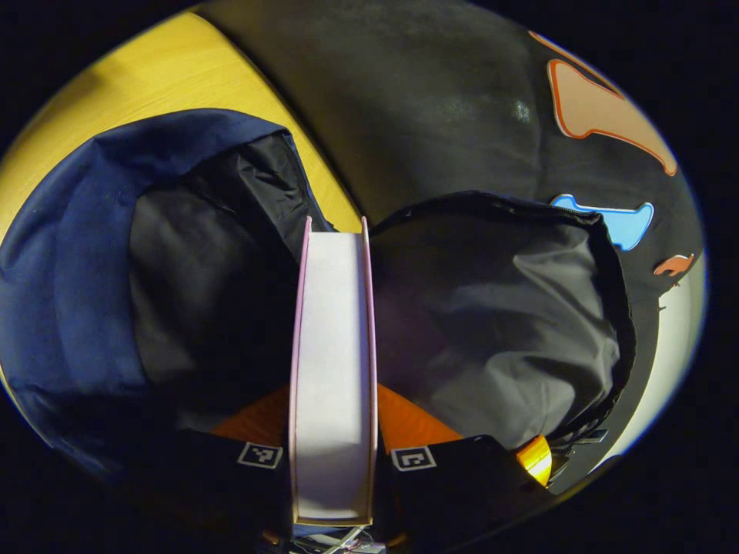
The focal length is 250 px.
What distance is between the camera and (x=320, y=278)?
122mm

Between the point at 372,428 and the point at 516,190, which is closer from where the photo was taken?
the point at 372,428

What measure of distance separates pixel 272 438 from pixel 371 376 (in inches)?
1.97

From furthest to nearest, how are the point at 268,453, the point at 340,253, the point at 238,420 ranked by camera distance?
the point at 340,253 > the point at 238,420 > the point at 268,453

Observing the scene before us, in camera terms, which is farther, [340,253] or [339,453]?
[340,253]

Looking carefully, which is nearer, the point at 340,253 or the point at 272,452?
the point at 272,452

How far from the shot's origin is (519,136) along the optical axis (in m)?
0.21

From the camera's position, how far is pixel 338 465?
0.07 metres

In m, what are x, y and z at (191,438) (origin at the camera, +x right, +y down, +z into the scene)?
(-0.058, 0.063, 0.049)

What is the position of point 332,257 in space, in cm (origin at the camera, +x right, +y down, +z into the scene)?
(-1.9, -1.2, 12.9)

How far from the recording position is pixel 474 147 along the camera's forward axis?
0.25 m

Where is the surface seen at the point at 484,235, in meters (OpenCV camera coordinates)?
(0.074, -0.029, 0.143)

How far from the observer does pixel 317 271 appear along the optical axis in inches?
4.87

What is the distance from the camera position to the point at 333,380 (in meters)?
0.10

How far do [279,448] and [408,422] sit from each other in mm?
55

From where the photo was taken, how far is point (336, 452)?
7.6 cm

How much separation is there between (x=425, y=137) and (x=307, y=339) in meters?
0.28

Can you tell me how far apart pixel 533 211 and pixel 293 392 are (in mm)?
172

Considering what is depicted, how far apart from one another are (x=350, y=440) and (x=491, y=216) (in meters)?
0.16

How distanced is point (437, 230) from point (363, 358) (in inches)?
3.97

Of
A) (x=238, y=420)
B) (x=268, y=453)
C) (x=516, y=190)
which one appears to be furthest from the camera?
(x=516, y=190)

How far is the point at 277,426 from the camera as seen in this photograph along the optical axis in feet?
0.26

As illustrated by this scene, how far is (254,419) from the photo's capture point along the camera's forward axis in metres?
0.08
